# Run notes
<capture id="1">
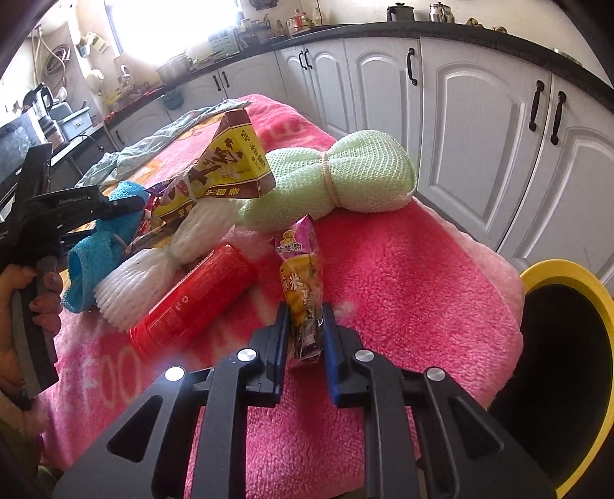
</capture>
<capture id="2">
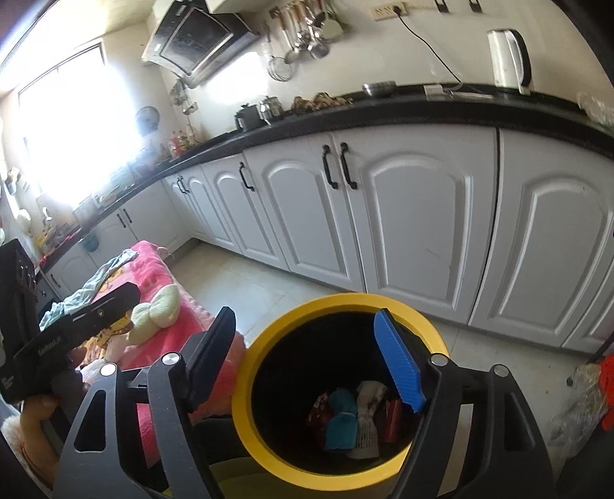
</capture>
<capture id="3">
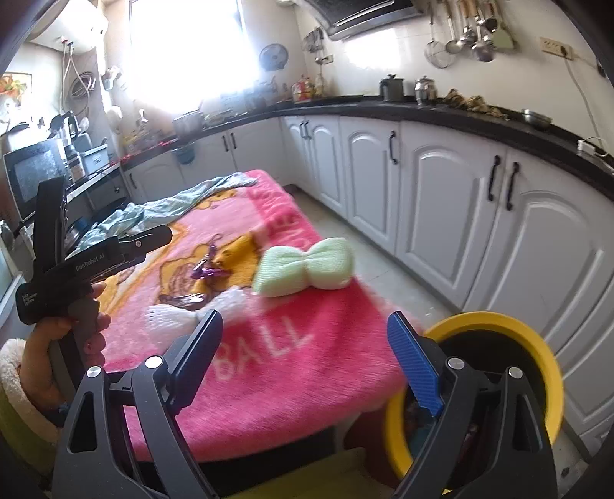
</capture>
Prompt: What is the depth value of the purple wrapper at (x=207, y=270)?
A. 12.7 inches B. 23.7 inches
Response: A

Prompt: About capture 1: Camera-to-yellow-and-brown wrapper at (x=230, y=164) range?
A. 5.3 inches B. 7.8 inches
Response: A

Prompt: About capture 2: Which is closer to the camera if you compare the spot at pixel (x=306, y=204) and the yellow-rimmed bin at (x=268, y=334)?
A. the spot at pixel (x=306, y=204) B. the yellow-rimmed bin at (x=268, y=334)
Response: B

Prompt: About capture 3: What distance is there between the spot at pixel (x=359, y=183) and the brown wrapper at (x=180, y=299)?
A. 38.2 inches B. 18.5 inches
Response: A

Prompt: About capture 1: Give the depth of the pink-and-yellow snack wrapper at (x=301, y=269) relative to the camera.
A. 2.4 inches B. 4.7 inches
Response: B

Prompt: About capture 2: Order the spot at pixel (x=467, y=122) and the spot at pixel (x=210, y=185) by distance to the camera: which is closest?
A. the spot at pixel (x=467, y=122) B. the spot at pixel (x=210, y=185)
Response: A

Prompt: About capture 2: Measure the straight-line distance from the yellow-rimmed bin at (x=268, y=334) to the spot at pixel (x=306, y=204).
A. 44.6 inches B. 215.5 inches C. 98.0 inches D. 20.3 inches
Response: D

